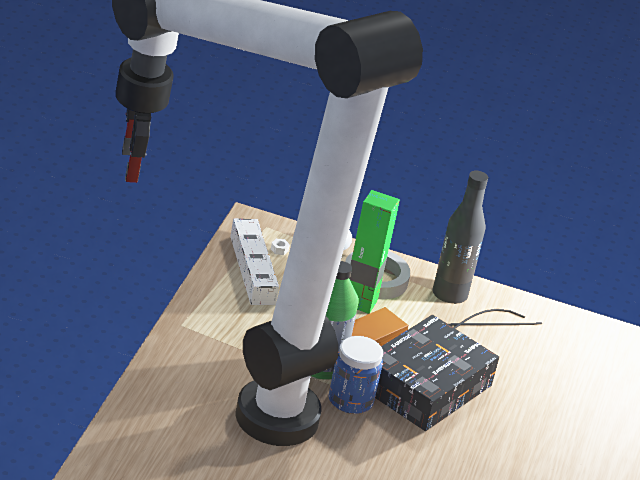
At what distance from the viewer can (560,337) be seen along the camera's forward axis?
3202mm

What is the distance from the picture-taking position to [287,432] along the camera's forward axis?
2.860 meters

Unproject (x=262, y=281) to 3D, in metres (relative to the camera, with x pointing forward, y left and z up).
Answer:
(3.134, 0.091, -0.065)

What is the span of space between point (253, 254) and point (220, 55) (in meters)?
2.247

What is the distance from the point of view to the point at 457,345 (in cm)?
304.2

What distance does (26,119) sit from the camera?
4960mm

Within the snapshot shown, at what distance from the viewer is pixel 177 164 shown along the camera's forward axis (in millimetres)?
4902

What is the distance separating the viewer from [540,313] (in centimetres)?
324.7

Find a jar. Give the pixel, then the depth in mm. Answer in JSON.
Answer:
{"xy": [356, 375], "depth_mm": 2914}

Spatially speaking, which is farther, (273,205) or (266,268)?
(273,205)

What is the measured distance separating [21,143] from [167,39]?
2.032 m

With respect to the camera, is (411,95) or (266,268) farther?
(411,95)

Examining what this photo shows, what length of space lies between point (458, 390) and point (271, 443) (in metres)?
0.305

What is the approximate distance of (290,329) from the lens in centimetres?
278.1

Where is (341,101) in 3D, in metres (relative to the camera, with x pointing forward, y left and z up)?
(2.545, -0.028, 0.177)

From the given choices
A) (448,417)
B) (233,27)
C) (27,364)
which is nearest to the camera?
(233,27)

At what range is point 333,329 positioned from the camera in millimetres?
2838

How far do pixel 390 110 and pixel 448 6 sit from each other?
2.164 ft
